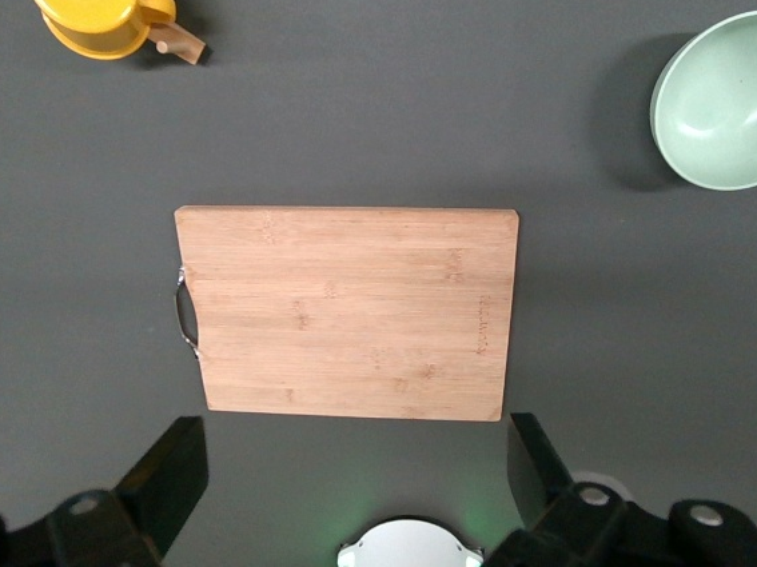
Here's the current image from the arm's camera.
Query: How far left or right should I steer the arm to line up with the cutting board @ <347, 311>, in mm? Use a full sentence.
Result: Centering the tool tip on the cutting board @ <347, 311> calls for a sideways translation of 35 mm to the left.
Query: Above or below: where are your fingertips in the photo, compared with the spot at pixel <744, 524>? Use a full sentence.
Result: The fingertips appear above the spot at pixel <744, 524> in the photo.
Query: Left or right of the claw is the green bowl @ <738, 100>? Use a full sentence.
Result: With the gripper as reference, the green bowl @ <738, 100> sits to the right.
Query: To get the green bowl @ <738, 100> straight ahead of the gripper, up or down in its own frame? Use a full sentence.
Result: To aim directly at the green bowl @ <738, 100>, the end effector must shift, in its own frame, up.
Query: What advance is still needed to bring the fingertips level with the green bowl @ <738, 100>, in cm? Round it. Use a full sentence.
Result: Counting only the direction the gripper points, the green bowl @ <738, 100> is ahead of the jaw tips by 29 cm.
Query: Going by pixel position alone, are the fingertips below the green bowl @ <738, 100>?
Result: Yes.
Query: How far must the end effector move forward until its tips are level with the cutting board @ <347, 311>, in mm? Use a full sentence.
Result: The approach-axis offset between the TCP and the cutting board @ <347, 311> is 361 mm.
